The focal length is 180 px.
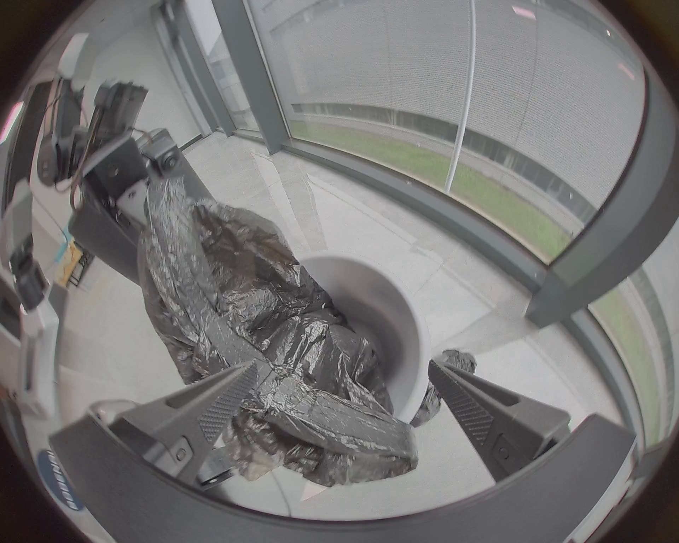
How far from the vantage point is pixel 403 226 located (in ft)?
1.742

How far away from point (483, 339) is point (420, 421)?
228 mm

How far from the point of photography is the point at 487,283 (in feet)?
1.259

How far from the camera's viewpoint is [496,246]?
1.302 feet

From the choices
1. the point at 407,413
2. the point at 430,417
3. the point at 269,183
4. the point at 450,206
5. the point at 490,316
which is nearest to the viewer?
the point at 407,413

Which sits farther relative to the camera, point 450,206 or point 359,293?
point 450,206

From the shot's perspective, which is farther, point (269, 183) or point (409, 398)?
point (269, 183)

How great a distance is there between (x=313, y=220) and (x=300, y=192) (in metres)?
0.184

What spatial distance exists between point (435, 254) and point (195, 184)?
2.095 ft

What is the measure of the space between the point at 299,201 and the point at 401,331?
0.614 m

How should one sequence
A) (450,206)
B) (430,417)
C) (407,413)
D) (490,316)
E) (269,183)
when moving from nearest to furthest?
1. (407,413)
2. (430,417)
3. (490,316)
4. (450,206)
5. (269,183)

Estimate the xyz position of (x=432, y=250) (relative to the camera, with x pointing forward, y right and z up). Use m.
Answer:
(0.468, 0.259, 0.059)

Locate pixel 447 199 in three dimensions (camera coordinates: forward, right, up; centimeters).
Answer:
(50.6, 34.9, 23.1)

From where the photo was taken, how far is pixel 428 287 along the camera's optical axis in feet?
1.368

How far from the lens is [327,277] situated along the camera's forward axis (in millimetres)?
242

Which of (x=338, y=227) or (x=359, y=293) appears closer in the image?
(x=359, y=293)

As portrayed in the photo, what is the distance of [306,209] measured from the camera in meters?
0.630

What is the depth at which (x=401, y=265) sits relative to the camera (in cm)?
46.2

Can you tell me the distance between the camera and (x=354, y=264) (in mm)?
214

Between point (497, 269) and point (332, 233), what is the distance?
48.6 cm

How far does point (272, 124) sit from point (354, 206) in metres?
0.791

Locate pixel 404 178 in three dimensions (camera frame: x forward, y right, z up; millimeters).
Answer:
(587, 236, 332)

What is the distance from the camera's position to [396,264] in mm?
466
